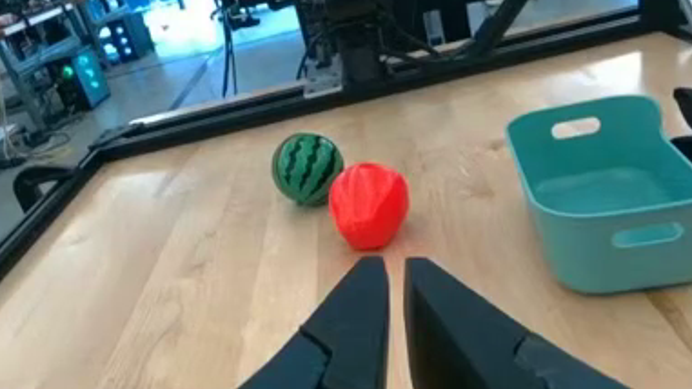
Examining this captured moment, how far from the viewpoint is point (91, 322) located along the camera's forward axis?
1.448ft

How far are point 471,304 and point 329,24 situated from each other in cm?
67.2

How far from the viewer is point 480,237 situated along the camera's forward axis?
0.41 meters

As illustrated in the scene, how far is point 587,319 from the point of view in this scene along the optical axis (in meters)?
0.32

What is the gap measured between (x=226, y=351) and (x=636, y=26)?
0.63m

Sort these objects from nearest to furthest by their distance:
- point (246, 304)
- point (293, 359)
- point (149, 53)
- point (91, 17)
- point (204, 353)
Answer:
point (293, 359) → point (204, 353) → point (246, 304) → point (91, 17) → point (149, 53)

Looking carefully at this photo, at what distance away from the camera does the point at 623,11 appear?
75.3 cm

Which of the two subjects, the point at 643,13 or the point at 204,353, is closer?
the point at 204,353

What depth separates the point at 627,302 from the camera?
1.055 ft

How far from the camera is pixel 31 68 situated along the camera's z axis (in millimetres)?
4254

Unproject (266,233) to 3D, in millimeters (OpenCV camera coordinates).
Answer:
(-68, 33, 501)

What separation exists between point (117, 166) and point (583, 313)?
62.9cm

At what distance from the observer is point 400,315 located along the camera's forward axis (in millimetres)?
359

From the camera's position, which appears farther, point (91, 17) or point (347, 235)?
point (91, 17)

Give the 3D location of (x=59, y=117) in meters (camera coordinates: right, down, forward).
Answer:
(-2.233, -0.600, 4.534)

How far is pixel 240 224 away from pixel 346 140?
0.18m

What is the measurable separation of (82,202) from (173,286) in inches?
11.09

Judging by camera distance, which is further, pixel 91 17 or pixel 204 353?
pixel 91 17

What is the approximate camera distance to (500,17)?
730mm

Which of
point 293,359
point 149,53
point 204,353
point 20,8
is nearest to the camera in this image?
point 293,359

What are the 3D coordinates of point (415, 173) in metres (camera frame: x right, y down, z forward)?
(0.062, -0.019, 0.531)

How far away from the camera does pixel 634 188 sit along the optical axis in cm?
41.3

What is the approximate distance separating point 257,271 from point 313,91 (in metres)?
0.38
